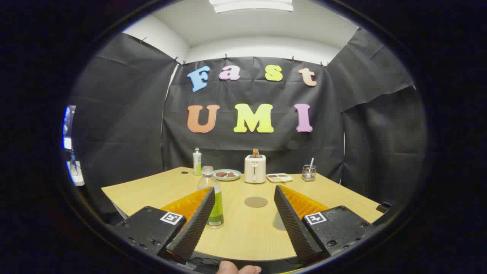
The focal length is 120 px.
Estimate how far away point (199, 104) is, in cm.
102.3
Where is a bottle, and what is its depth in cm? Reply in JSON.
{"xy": [217, 206], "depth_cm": 24.3}
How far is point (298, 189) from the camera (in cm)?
52.1
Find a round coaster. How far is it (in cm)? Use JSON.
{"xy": [255, 201], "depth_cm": 41.5}
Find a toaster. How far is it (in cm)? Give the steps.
Position in the image: (255, 168)
Opposite edges: (244, 169), (265, 169)
Size in pixels = 265 - 244 = 21 px
Actual size ≈ 12.0 cm
Depth = focal length × actual size / size in pixels = 120 × 12.0 / 21 = 68.6 cm
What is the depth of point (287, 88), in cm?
99.9
